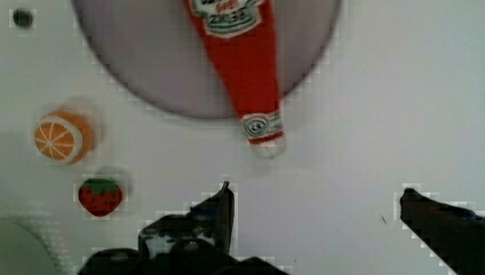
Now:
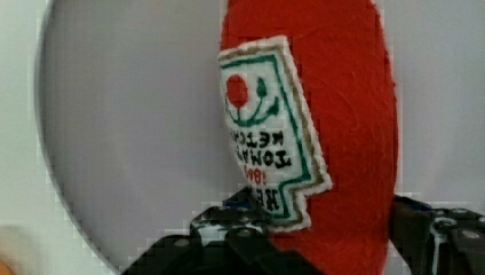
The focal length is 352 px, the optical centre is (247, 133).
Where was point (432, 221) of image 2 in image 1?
on the gripper
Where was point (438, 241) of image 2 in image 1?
on the gripper
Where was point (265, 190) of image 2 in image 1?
moved
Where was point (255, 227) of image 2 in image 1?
on the gripper
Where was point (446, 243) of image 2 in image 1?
on the gripper
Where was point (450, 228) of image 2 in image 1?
on the gripper
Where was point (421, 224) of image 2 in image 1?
on the gripper
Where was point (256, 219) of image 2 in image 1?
on the gripper
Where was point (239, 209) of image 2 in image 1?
on the gripper
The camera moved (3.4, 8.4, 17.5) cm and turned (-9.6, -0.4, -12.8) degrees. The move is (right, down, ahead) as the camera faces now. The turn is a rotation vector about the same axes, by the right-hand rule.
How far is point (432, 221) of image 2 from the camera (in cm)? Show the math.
In image 1: it moves with the camera, so can't triangulate
Depth by eye ≈ 12.3 cm
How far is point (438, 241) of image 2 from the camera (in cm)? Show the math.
In image 1: it moves with the camera, so can't triangulate
Depth by eye ≈ 11.7 cm
